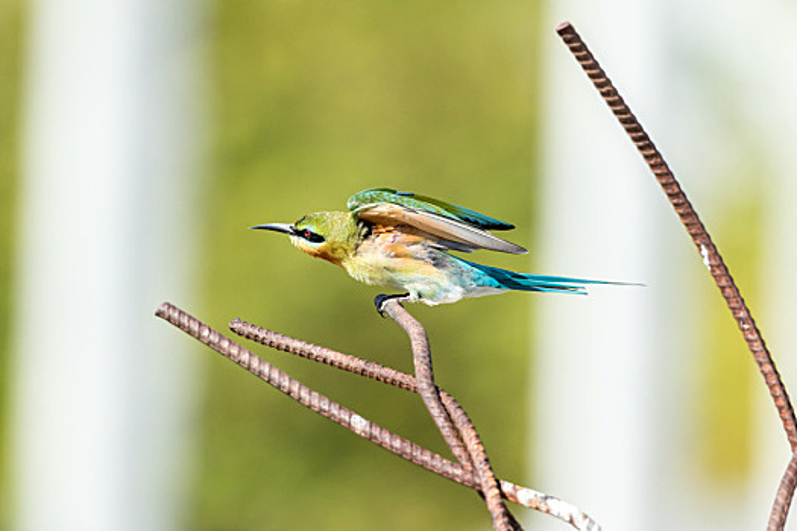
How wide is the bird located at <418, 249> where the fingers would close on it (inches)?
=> 2.5 inches
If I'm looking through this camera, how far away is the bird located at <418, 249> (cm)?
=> 91.6 centimeters
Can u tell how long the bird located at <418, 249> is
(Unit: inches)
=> 9.1 inches
